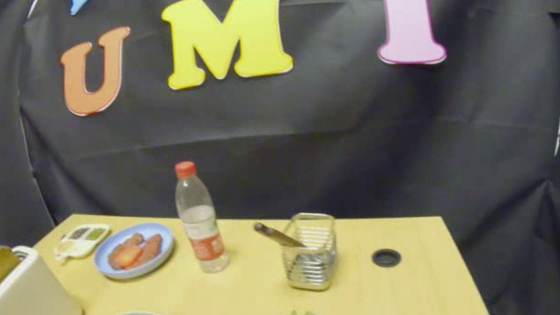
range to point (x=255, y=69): 30.1 inches
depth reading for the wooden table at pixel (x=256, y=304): 16.9 inches
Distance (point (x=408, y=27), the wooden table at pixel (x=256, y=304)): 30.0 inches
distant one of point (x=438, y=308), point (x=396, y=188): point (x=396, y=188)
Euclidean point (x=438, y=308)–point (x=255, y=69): 29.2 inches
